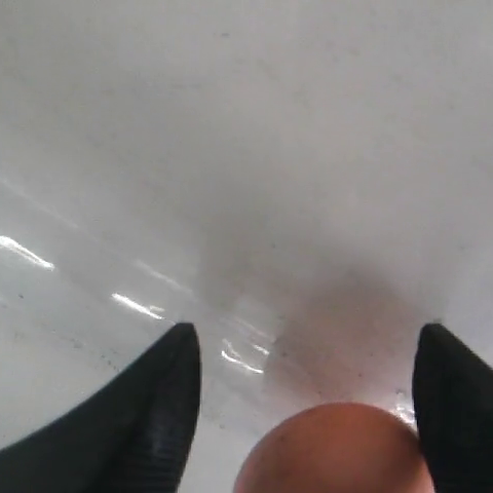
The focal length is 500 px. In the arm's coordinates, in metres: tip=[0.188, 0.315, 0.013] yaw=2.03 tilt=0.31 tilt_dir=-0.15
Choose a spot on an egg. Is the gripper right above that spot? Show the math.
Egg: at (335, 452)
Going straight down, the gripper lands at: (317, 329)
Error right in the image ≈ 0.009 m
Error up in the image ≈ -0.006 m
Image right, in the arm's axes = (cos(yaw), sin(yaw)) = (cos(2.03), sin(2.03)) = (-0.443, 0.896)
Image up, in the arm's axes = (-sin(yaw), cos(yaw)) = (-0.896, -0.443)
Move = error right * image right + error up * image up = 0.009 * (-0.443, 0.896) + (-0.006) * (-0.896, -0.443) = (0.001, 0.011) m
Target = tip + move = (0.188, 0.315) + (0.001, 0.011) = (0.189, 0.326) m
Length of the move = sqrt(0.001^2 + 0.011^2) = 0.011 m
Lined up (within 0.02 m)? 0.011 < 0.02, so yes
